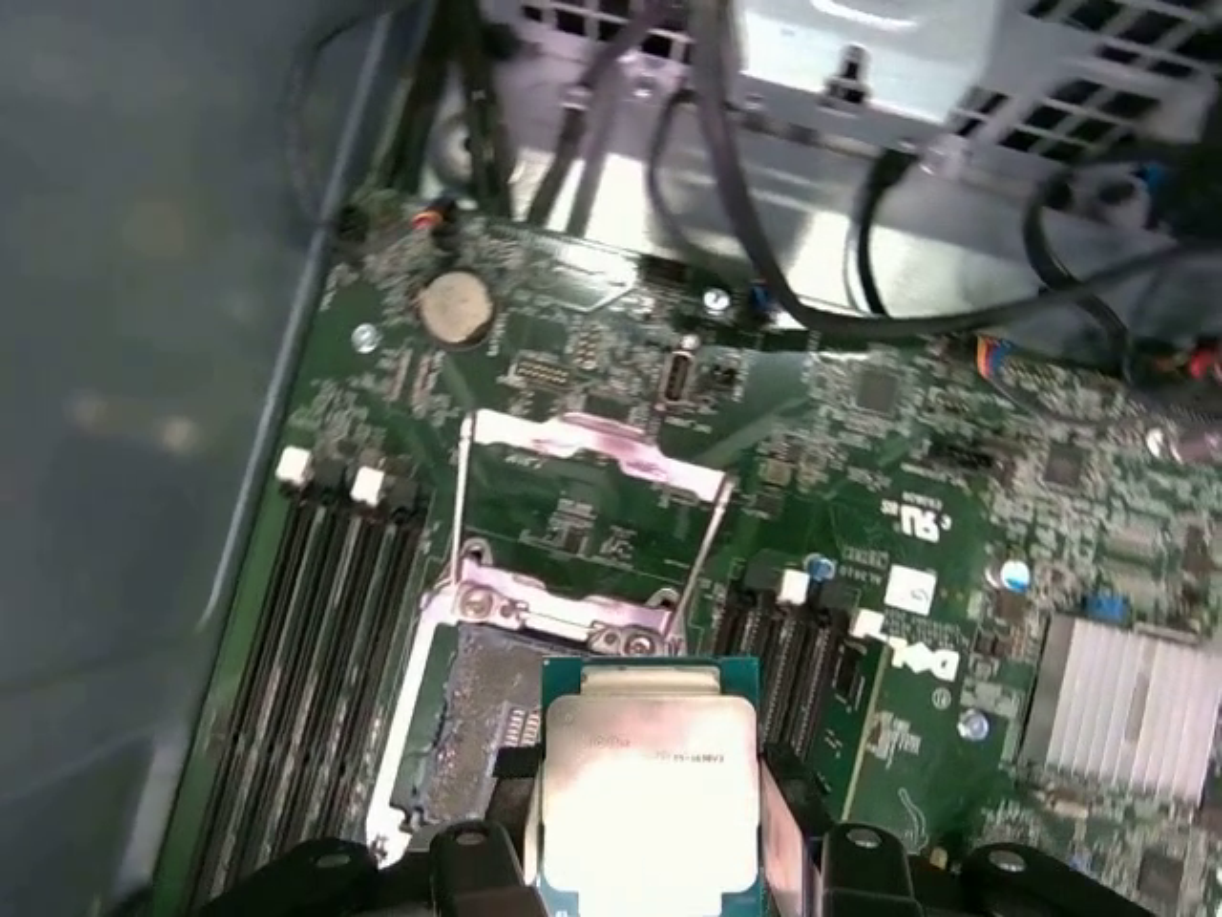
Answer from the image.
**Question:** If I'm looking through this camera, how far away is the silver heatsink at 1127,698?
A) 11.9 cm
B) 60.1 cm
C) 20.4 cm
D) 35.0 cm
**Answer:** C)

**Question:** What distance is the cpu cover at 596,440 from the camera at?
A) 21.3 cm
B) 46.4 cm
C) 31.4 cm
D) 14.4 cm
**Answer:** A)

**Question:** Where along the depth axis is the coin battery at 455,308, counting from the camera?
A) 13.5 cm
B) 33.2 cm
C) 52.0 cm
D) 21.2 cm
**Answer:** D)

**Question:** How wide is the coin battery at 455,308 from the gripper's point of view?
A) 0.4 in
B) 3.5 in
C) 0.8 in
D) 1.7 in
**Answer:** C)

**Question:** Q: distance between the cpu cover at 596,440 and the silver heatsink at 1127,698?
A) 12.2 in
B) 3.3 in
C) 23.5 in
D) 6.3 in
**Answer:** D)

